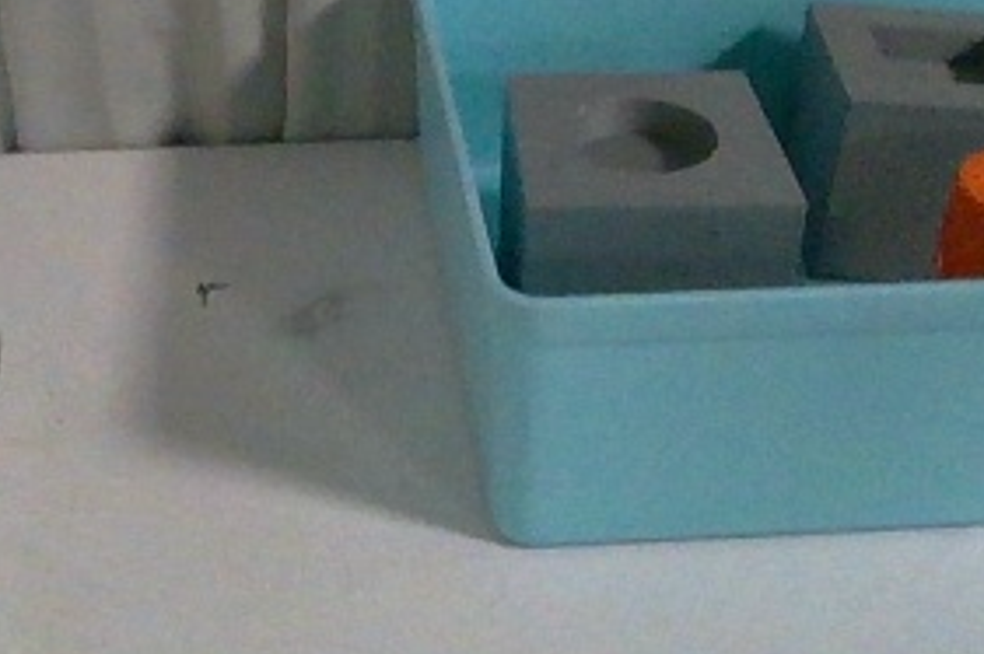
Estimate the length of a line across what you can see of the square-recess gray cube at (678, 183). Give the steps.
Actual span ≈ 9.3 cm
Edges: (506, 183), (796, 183)
Apparent span = 796 - 506 = 290 px
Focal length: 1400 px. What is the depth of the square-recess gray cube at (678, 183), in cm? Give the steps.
Distance from the camera = focal length × actual span / apparent span = 1400 × 9.3 / 290 = 44.9 cm
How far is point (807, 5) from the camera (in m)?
0.596
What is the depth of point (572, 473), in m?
0.410
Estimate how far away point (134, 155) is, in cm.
63.5
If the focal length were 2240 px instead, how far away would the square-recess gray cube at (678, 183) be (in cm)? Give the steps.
Distance from the camera = focal length × actual span / apparent span = 2240 × 9.3 / 290 = 71.8 cm
